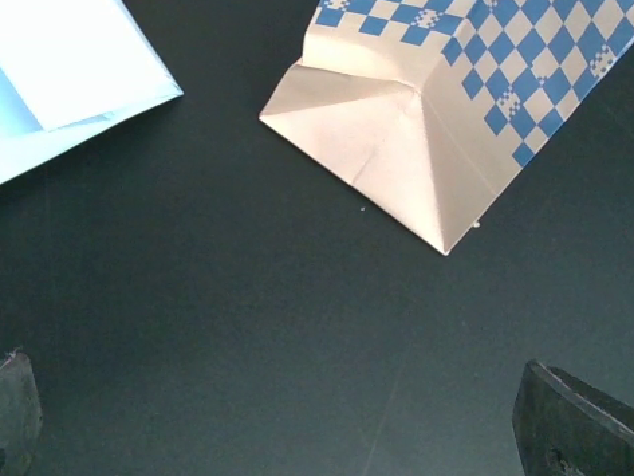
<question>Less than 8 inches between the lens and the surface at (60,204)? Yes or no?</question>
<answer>no</answer>
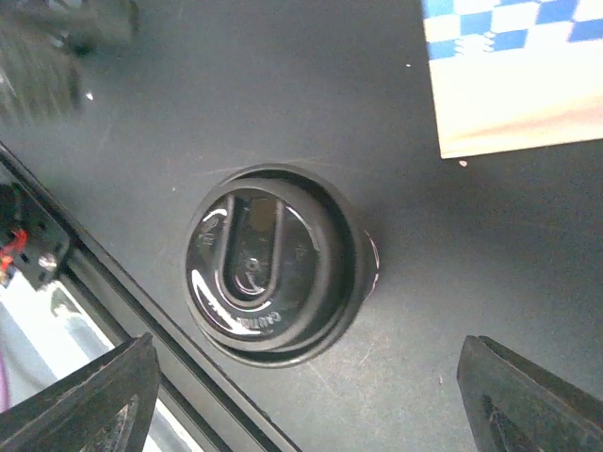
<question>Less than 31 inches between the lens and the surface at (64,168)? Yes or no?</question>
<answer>yes</answer>
